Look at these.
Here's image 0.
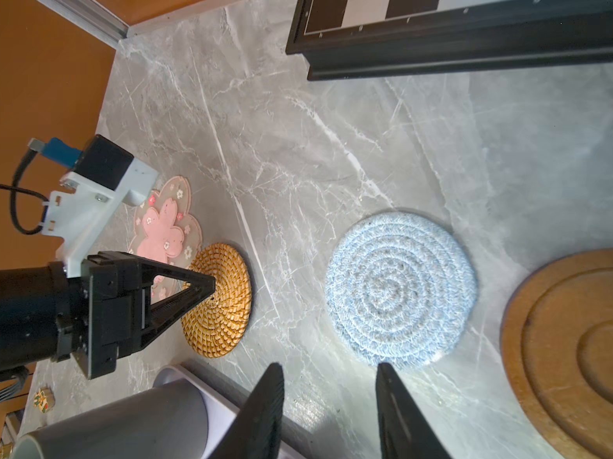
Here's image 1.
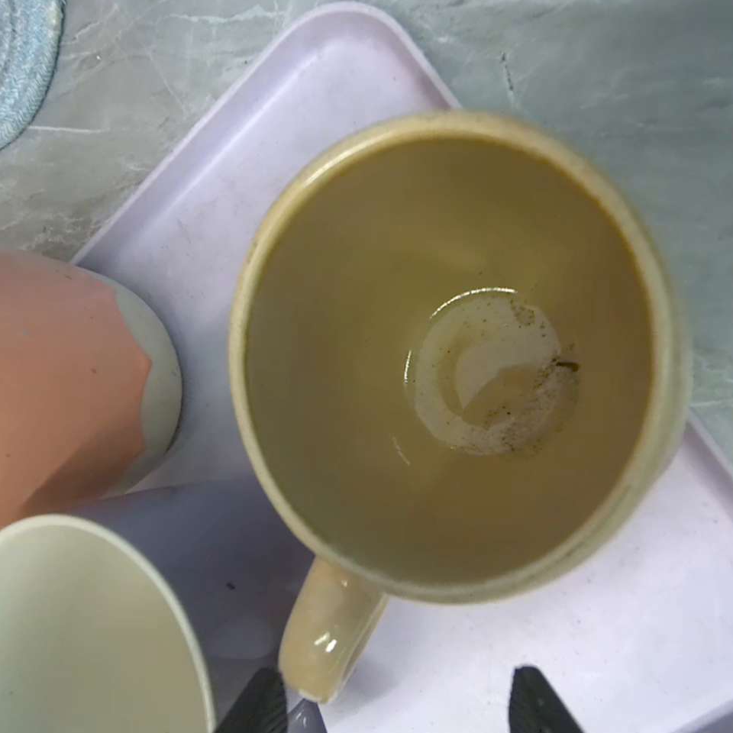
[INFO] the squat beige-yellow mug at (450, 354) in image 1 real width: 8.5 cm
